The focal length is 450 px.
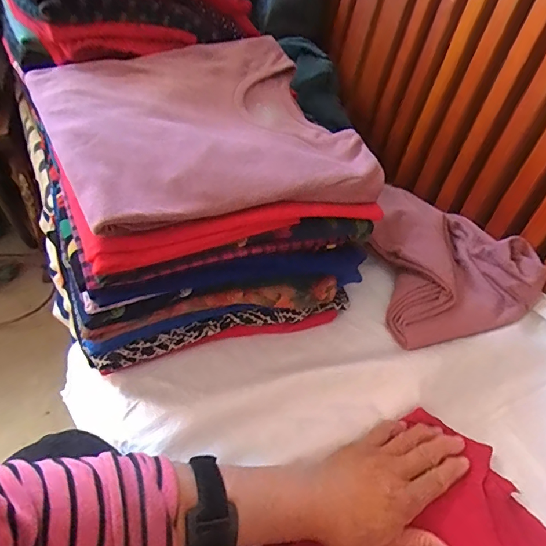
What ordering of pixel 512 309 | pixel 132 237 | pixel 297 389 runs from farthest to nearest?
pixel 512 309 > pixel 297 389 > pixel 132 237

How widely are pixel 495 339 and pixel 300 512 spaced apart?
308mm

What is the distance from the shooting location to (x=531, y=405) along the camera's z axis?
1.579 feet

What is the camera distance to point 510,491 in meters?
0.408

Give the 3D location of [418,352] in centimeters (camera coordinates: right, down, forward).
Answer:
(15.9, 8.6, 49.3)

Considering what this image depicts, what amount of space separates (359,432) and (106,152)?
35.3 cm

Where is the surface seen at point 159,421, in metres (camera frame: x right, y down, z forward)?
(-0.108, 0.142, 0.432)

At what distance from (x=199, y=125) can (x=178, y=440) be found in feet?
1.030

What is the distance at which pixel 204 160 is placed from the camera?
1.363 feet

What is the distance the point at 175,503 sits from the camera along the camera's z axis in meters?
0.302

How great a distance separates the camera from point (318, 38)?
2.731 feet

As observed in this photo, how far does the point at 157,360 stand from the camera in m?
0.478

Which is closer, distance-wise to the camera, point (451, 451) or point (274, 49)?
point (451, 451)

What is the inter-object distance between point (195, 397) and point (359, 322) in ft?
0.671

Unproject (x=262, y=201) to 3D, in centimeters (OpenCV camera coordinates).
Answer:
(-1.0, -6.5, 40.9)

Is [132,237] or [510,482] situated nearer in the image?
[132,237]

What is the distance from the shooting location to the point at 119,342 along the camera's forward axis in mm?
452

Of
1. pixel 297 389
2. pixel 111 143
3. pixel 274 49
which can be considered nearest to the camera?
pixel 111 143

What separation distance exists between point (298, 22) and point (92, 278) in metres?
0.659

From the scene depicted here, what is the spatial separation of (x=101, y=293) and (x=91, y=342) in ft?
0.241

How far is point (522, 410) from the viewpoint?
1.568ft

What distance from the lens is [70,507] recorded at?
0.909 feet

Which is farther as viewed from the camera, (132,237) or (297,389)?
(297,389)
